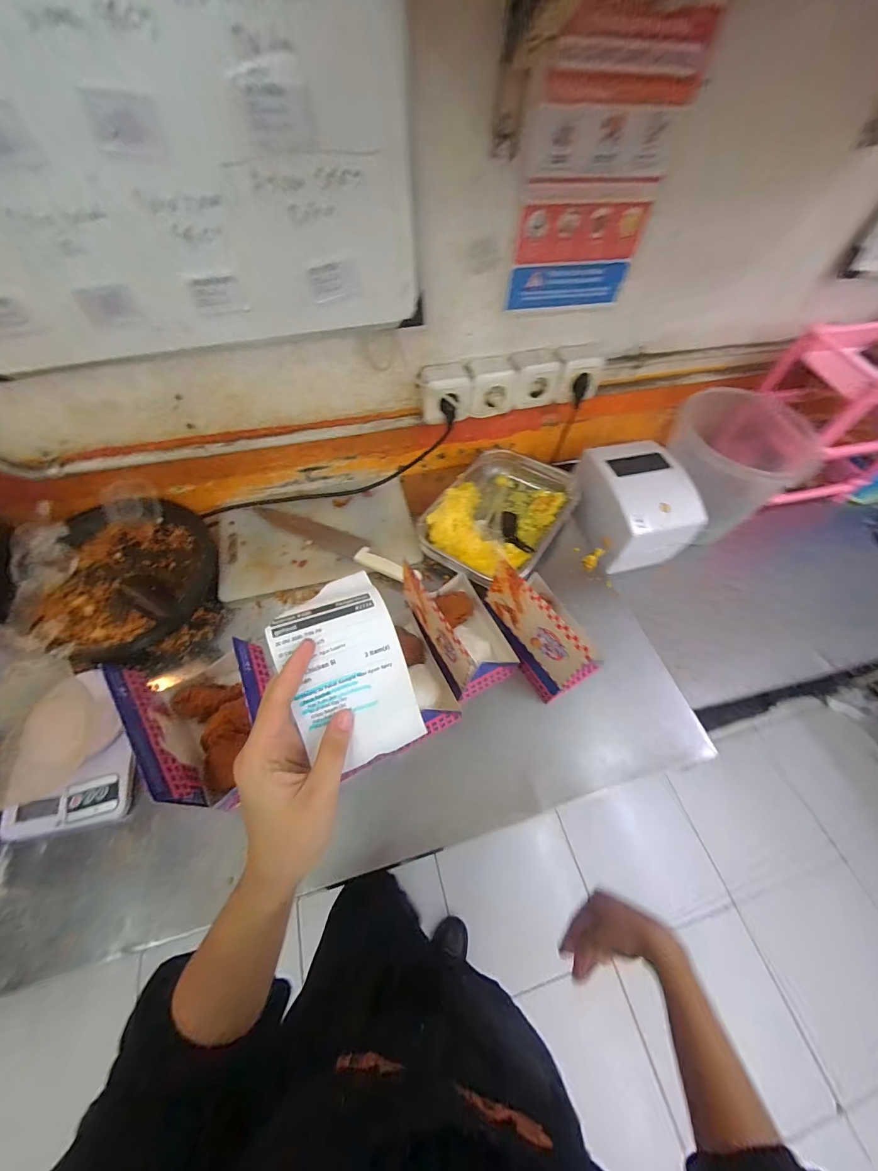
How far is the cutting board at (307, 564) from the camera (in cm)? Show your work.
Opposite edges: (219, 561), (412, 521)
Actual size ~ 37.1 cm
Size in the image = sqrt((412 - 219)**2 + (561 - 521)**2) = 197 px
Focal length ~ 400 px
Distance = focal length * actual size / size in the image = 400 * 37.1 / 197 = 75.3 cm
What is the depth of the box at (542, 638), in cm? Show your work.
Opposite edges: (498, 562), (579, 683)
Actual size ~ 21.2 cm
Size in the image = sqrt((579 - 498)**2 + (683 - 562)**2) = 146 px
Distance = focal length * actual size / size in the image = 400 * 21.2 / 146 = 58.1 cm
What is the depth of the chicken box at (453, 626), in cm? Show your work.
Opposite edges: (406, 566), (479, 694)
Actual size ~ 21.4 cm
Size in the image = sqrt((479 - 406)**2 + (694 - 566)**2) = 147 px
Distance = focal length * actual size / size in the image = 400 * 21.4 / 147 = 58.2 cm
